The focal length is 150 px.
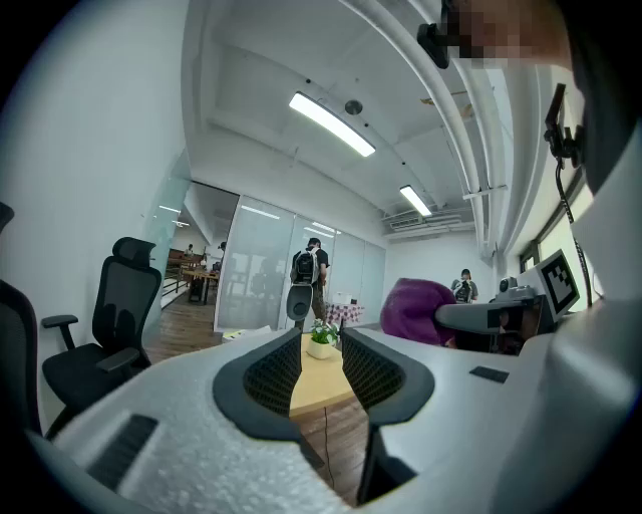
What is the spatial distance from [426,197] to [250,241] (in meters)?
4.151

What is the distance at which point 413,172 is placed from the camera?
255.0 centimetres

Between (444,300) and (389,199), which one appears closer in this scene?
(444,300)

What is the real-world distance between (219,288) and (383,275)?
4.341 meters

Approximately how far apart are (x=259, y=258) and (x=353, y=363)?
2.687m

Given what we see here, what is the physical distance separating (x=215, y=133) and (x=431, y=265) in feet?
19.446

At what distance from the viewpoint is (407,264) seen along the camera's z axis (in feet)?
13.943

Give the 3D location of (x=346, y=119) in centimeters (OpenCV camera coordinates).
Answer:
(38.4, -204.1, 184.4)

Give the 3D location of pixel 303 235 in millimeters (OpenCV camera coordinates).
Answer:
(-361, -389, 3063)

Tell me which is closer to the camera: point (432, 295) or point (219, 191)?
point (432, 295)

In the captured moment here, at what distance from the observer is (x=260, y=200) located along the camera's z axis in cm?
256.7

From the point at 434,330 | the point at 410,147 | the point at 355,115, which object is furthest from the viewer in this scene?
the point at 410,147

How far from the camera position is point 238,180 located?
2.331m

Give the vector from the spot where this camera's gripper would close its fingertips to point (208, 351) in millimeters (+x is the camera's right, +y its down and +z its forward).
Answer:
(-63, -6, -53)

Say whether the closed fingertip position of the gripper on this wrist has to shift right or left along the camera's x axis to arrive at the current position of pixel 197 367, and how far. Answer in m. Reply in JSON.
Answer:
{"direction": "left", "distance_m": 0.058}

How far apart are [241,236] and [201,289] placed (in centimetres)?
239.6

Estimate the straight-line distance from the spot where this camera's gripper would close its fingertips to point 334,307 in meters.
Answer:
2.710

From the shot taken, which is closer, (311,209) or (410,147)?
(410,147)

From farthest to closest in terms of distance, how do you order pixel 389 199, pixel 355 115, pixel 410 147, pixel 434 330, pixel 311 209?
pixel 389 199 > pixel 311 209 > pixel 410 147 > pixel 355 115 > pixel 434 330

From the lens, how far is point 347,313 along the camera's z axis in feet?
9.028

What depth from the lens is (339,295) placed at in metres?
2.860

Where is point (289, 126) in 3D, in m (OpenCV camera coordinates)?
(-0.538, -2.164, 2.106)

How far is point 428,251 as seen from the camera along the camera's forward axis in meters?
3.900

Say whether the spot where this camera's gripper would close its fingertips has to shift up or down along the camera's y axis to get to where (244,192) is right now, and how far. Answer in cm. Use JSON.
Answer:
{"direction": "up", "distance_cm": 114.9}

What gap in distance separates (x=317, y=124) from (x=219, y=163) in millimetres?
1791

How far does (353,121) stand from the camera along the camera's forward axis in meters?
1.854

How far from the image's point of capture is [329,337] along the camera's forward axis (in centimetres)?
68.0
